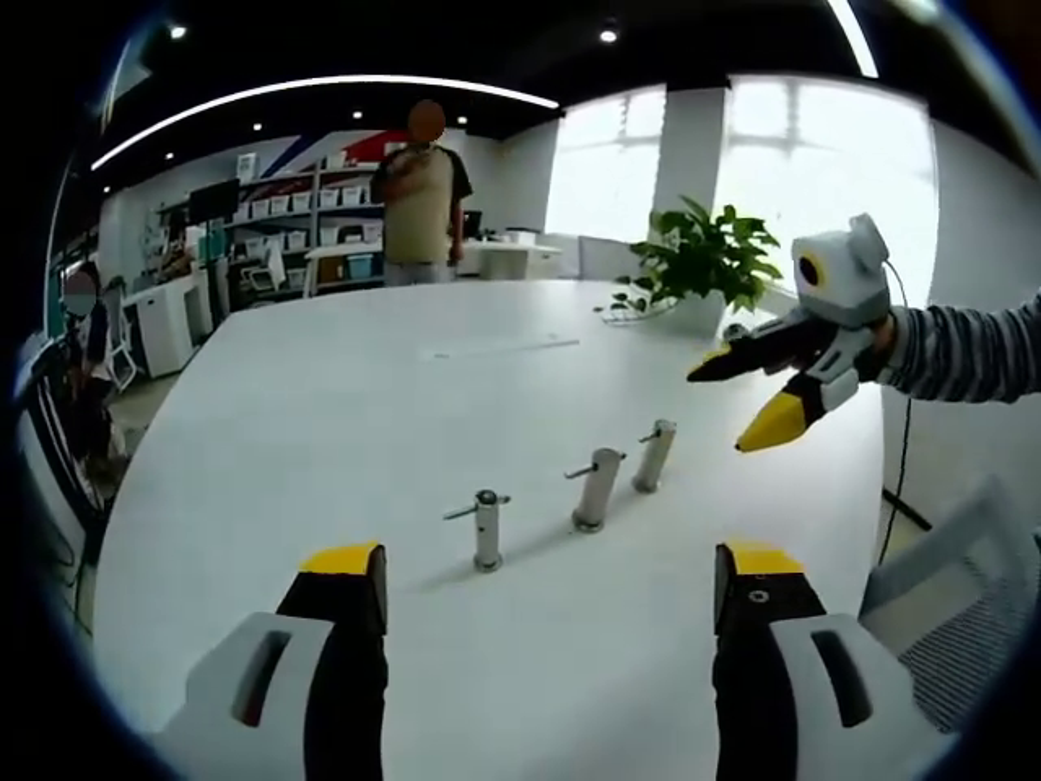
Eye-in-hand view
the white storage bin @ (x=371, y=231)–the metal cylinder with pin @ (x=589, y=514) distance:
508.2 cm
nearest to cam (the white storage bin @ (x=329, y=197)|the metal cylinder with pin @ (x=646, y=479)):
the metal cylinder with pin
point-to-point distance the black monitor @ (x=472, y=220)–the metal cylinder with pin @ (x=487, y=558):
387.2 cm
